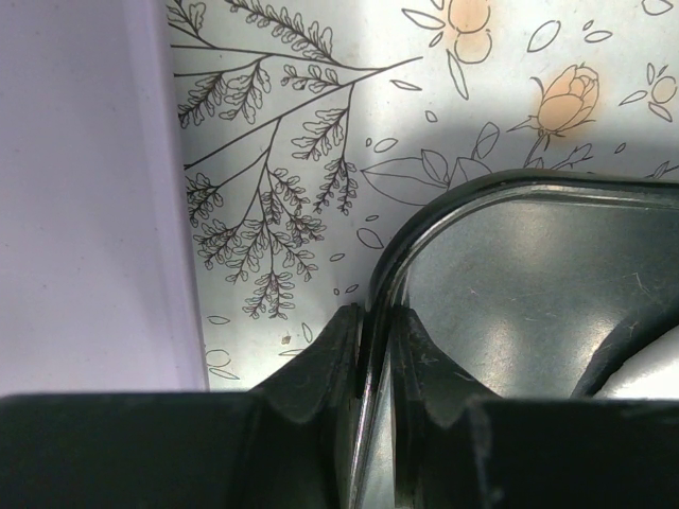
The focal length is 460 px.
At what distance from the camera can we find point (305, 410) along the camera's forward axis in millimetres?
65

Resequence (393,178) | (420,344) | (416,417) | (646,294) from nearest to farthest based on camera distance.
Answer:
(416,417) → (420,344) → (393,178) → (646,294)

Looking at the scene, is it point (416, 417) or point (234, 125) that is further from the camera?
point (234, 125)

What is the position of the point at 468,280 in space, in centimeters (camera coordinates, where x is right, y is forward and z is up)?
(4.2, 14.5, -0.8)

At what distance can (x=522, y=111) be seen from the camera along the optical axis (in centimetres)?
12.1

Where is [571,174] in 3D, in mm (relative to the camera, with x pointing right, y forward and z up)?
(69, 130, 24)

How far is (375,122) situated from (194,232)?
0.058 m

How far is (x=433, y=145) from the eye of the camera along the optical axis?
0.123 m

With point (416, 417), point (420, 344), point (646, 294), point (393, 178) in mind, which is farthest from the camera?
point (646, 294)

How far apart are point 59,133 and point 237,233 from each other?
0.153ft

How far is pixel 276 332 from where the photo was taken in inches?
5.94

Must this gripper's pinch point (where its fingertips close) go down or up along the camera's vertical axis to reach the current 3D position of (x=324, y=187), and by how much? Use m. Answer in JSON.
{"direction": "up", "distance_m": 0.039}

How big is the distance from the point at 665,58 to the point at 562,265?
6.6 centimetres

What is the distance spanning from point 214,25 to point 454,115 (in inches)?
2.43

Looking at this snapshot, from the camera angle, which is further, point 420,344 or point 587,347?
point 587,347

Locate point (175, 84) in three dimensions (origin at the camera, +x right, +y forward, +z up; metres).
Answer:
(-0.038, 0.110, 0.040)

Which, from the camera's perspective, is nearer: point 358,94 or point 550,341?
point 358,94

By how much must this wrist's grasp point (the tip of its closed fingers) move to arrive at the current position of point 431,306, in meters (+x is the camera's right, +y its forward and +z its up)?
(0.018, 0.001, 0.003)

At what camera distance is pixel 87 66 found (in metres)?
0.105

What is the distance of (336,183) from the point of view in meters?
0.127

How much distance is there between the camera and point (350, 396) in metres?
0.101

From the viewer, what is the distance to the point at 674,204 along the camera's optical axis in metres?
0.133

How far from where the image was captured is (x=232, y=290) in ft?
0.462

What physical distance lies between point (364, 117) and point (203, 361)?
0.093m

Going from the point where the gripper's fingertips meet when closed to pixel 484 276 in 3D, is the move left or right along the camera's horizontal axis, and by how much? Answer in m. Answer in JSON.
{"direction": "right", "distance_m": 0.034}

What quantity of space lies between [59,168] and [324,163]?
0.207 ft

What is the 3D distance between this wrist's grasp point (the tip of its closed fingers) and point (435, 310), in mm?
20
